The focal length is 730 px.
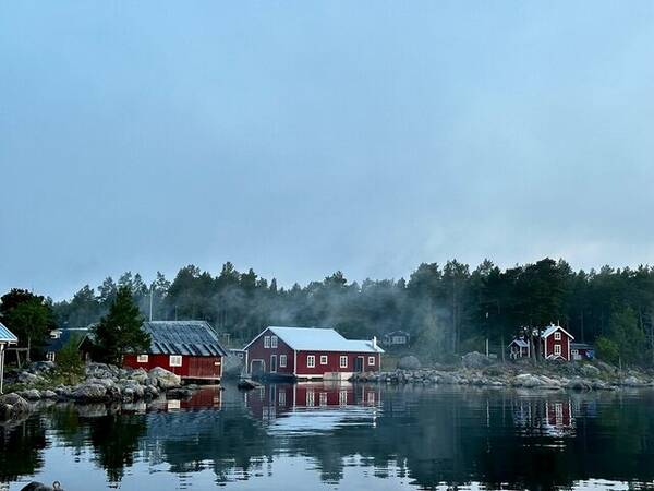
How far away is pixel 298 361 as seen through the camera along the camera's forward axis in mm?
75000

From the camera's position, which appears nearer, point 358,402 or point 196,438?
point 196,438

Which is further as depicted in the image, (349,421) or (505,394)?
(505,394)

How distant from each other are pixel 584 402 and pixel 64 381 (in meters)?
31.7

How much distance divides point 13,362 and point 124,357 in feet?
38.7

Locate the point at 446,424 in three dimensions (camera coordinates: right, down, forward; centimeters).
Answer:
(466, 699, 2852)

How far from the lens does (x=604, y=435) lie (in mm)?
25672

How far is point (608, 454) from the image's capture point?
20.9 meters

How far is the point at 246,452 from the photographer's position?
65.8ft

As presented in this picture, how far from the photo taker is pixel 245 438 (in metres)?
23.3

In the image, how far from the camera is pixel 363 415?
32531mm

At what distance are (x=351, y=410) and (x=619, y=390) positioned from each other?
130 ft

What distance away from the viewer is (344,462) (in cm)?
1859

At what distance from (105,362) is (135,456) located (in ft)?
120

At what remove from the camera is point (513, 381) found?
6894 cm

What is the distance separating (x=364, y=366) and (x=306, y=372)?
7.21 m

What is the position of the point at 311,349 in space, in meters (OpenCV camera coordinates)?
(-1.63, 10.73, 75.38)

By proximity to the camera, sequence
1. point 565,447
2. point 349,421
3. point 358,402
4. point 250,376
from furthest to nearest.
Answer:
point 250,376 > point 358,402 > point 349,421 > point 565,447

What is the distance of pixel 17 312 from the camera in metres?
45.7

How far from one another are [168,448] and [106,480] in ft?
16.0

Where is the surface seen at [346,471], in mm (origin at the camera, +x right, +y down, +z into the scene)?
(449, 5327, 17219)

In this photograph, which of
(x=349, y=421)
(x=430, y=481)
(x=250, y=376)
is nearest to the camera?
(x=430, y=481)
